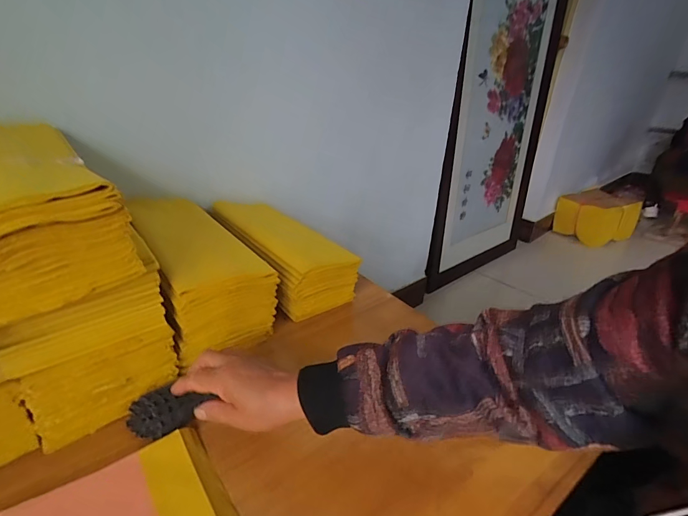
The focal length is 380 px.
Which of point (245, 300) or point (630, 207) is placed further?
point (630, 207)

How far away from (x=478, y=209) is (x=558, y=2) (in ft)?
3.076

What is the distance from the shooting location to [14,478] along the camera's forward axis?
1.217ft

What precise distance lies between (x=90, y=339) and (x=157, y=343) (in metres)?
0.067

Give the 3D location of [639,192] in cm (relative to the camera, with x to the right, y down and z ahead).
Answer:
(180.0, -39.7, 230.9)

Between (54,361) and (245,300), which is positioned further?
(245,300)

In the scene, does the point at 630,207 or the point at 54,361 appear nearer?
the point at 54,361

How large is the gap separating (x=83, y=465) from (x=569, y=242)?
7.484ft

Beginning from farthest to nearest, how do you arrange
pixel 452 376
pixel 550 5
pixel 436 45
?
pixel 550 5
pixel 436 45
pixel 452 376

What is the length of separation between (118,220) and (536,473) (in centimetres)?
48.4

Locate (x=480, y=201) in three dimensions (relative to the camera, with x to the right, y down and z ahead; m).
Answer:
(0.585, -0.242, 1.625)

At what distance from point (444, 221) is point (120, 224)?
53.34 inches

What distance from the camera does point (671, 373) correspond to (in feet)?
0.705

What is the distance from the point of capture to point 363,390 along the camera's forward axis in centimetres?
33.5

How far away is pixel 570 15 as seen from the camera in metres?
1.700

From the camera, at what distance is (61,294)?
35.0 centimetres

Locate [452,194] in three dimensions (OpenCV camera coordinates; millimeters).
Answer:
(430, -253, 1497)

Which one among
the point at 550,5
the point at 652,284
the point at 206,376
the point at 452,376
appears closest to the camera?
the point at 652,284

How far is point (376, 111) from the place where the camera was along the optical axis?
1.119m

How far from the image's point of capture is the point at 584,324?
25.3 cm

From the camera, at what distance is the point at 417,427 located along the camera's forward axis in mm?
345

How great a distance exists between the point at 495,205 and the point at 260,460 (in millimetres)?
1607

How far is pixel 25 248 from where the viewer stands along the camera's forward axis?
31.6cm
